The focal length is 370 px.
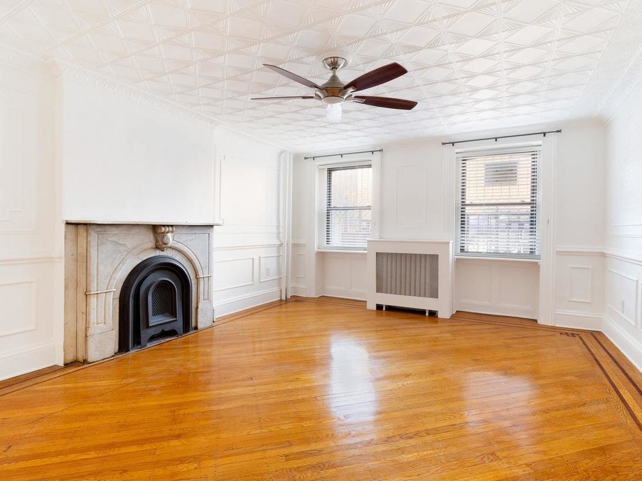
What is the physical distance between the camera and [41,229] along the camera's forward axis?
3.07 metres

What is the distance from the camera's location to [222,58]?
9.57 feet

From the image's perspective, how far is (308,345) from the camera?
3.79 m

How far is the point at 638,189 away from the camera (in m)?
3.38

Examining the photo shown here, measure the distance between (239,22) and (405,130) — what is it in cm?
306

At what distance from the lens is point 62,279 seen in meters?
3.13

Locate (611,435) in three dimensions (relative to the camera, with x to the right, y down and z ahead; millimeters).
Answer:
(1691, 1139, 2155)

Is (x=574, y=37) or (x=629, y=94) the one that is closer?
(x=574, y=37)

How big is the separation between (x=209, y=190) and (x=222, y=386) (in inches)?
105

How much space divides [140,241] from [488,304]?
4.59 meters

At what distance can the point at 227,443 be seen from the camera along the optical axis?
80.3 inches

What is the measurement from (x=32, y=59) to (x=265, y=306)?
3.98m

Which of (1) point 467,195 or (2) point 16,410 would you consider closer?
(2) point 16,410

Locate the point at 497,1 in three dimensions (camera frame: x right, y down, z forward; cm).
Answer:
(105, -142, 218)

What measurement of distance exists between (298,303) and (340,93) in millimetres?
3763

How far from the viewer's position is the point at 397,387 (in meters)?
2.79

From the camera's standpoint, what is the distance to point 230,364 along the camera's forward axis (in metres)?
3.23

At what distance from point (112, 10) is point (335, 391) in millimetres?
2969

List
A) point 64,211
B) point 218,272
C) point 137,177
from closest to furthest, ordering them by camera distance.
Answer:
point 64,211, point 137,177, point 218,272

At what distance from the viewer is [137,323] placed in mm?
3635

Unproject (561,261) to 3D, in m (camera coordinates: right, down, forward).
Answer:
(3.02, 0.26, 4.64)

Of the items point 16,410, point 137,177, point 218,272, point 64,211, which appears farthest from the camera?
point 218,272

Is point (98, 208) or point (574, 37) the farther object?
point (98, 208)
